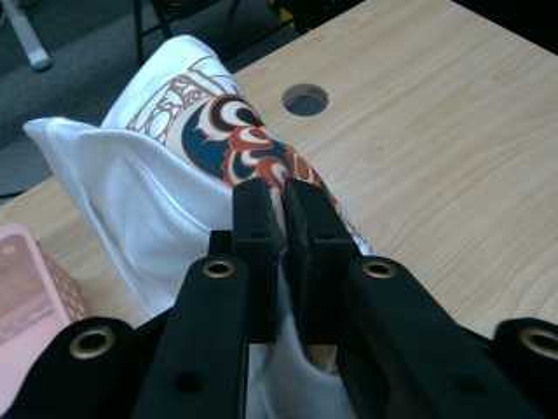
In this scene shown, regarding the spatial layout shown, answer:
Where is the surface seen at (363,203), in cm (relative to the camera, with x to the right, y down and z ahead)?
(7.6, -0.6, 35.2)

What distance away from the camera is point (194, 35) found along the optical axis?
1.394 meters

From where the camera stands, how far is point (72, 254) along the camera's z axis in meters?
0.327

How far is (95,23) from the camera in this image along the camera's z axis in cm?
147.9

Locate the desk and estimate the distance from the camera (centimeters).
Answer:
(304,98), 41.9 centimeters

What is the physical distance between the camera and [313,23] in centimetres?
131.1

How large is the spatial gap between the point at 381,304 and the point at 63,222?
356 mm

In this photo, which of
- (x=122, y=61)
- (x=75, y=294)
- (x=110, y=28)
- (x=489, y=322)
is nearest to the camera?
(x=75, y=294)

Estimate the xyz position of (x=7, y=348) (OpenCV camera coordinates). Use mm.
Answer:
(-220, 113, 285)

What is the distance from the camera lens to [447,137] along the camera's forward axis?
38.8 centimetres

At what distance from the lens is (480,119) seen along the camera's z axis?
1.304 ft

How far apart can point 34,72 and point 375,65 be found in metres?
1.429

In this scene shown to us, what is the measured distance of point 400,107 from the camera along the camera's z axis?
40.8 centimetres

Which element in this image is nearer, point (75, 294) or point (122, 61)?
point (75, 294)

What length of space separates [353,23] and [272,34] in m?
1.013

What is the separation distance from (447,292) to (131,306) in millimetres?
255

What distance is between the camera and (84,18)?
4.917 ft

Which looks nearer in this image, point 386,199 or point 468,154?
point 386,199
